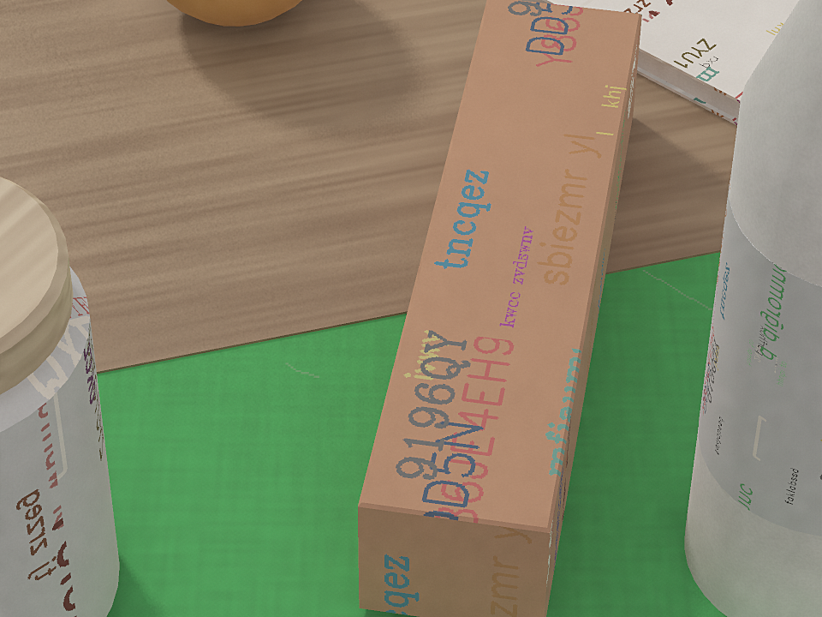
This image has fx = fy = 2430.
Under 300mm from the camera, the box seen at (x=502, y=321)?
no

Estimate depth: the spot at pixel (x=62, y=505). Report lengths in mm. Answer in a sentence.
In camera coordinates, the spot at pixel (x=62, y=505) has a depth of 534mm.

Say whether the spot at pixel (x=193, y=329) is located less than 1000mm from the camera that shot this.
yes

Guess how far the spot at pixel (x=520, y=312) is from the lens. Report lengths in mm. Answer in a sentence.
In camera coordinates, the spot at pixel (x=520, y=312) has a depth of 604mm.

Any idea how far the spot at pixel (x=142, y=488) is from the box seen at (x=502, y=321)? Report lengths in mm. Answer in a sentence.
In the real scene, the spot at pixel (x=142, y=488) and the box seen at (x=502, y=321) are separated by 101mm, point to point.

